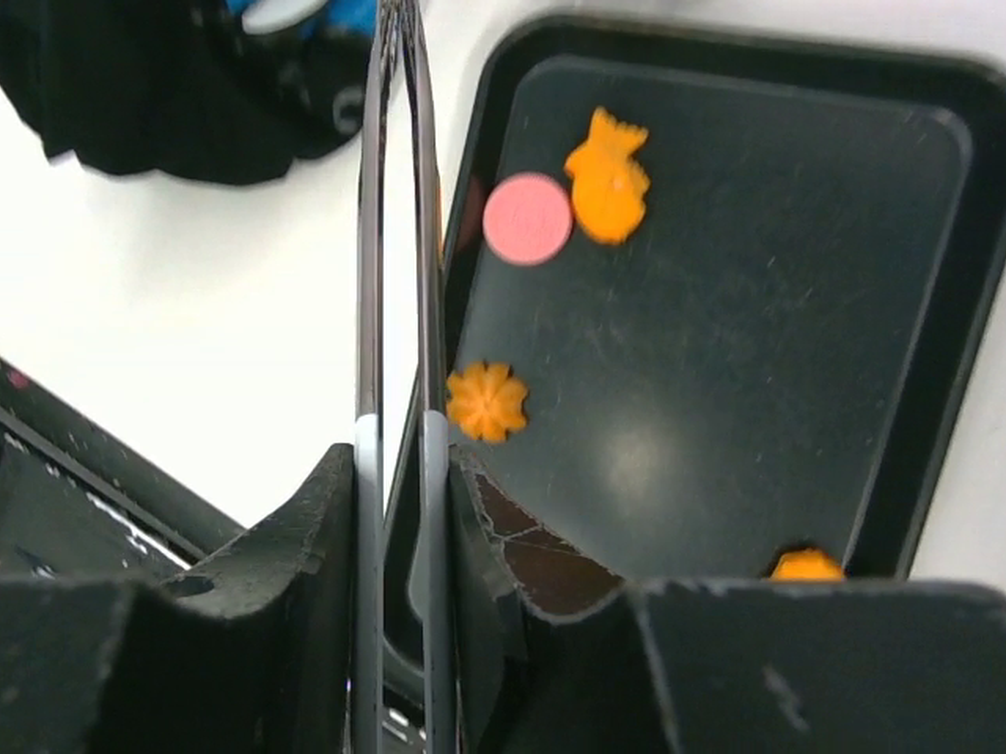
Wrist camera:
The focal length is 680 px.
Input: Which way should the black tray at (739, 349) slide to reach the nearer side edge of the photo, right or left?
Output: right
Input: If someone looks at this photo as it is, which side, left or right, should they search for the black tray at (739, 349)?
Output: right
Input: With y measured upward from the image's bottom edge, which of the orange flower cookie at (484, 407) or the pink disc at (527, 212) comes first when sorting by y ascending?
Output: the orange flower cookie
